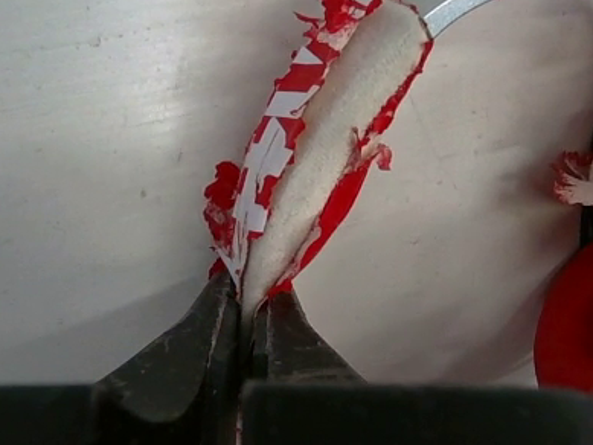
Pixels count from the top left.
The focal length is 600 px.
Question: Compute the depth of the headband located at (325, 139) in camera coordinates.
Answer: about 105 mm

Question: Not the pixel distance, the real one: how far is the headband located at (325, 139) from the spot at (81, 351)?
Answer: about 84 mm

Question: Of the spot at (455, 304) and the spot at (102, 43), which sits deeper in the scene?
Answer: the spot at (455, 304)

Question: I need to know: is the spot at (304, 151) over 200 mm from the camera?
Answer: no

